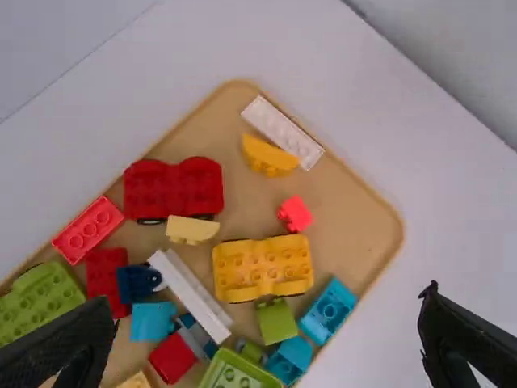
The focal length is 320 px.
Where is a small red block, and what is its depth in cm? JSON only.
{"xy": [296, 213], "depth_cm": 31.3}
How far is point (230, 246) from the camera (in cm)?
30.1
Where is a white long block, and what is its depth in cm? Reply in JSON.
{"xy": [283, 132], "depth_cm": 34.8}
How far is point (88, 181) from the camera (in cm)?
32.9
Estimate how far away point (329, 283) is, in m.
0.316
